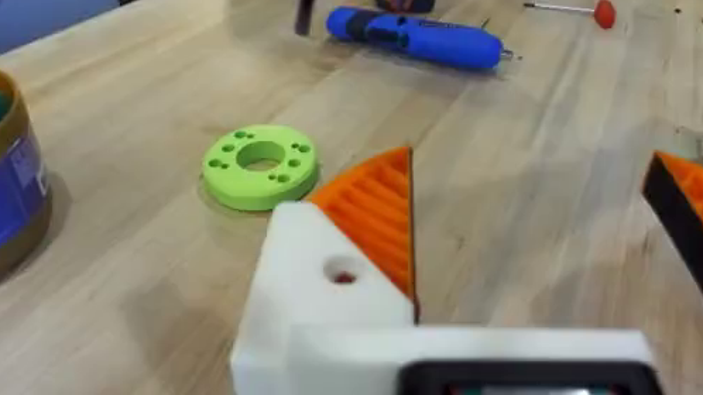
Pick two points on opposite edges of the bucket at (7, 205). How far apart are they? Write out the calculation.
Real size ≈ 12.5 cm
Opposite edges: (7, 76), (7, 272)
Apparent size = 272 - 76 = 196 px
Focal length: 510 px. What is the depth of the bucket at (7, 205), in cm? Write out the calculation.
Depth = focal length × real size / apparent size = 510 × 12.5 / 196 = 32.5 cm
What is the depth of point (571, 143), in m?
0.48
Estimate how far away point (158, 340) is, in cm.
30.0
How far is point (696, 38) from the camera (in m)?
0.69
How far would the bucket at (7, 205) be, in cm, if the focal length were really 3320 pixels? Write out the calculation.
Depth = focal length × real size / apparent size = 3320 × 12.5 / 196 = 211.7 cm
